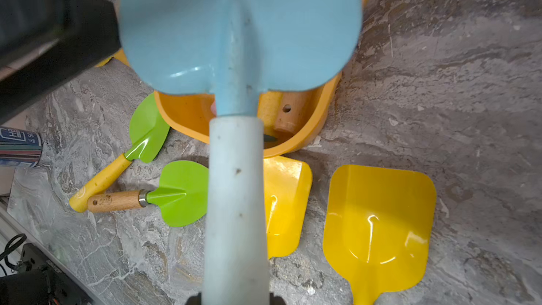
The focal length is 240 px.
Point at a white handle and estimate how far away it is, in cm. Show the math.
Location: (223, 297)
Opposite edges: (204, 253), (267, 253)
Size in the image = 267 - 204 = 63 px
Real size ≈ 1.8 cm
Distance = focal length * real size / size in the image = 240 * 1.8 / 63 = 6.9 cm
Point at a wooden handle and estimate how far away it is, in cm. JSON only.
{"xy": [123, 200], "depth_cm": 30.5}
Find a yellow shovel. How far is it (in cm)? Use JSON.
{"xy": [381, 206], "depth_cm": 18.7}
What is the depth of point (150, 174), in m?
0.32
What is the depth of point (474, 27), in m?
0.18
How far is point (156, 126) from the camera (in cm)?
31.2
